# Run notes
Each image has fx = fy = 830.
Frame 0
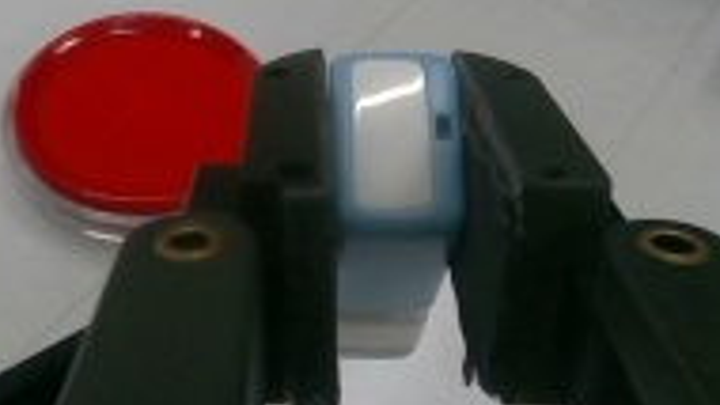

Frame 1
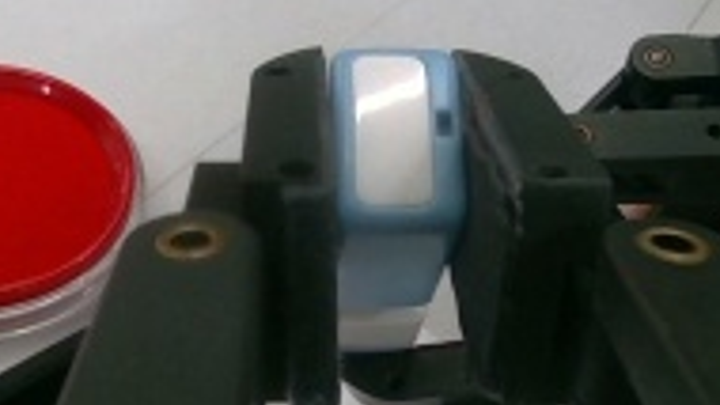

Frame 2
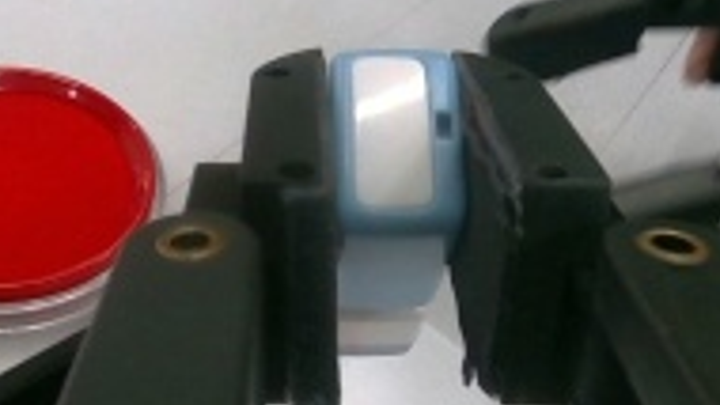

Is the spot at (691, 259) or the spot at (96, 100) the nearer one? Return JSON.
{"answer": "spot at (691, 259)"}
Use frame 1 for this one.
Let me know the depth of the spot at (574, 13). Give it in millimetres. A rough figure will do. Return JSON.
{"answer_mm": 341}
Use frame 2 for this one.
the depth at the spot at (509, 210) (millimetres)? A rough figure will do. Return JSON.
{"answer_mm": 87}
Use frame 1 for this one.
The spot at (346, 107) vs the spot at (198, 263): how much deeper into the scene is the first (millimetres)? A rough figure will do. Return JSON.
{"answer_mm": 27}
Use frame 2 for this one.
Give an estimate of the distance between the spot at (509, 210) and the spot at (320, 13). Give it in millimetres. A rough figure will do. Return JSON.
{"answer_mm": 236}
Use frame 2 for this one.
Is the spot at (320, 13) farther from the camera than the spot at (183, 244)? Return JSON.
{"answer": true}
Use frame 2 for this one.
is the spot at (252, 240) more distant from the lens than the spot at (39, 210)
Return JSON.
{"answer": false}
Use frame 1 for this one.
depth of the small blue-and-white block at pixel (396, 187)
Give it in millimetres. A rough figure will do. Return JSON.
{"answer_mm": 99}
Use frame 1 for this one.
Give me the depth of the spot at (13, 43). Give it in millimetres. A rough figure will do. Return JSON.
{"answer_mm": 247}
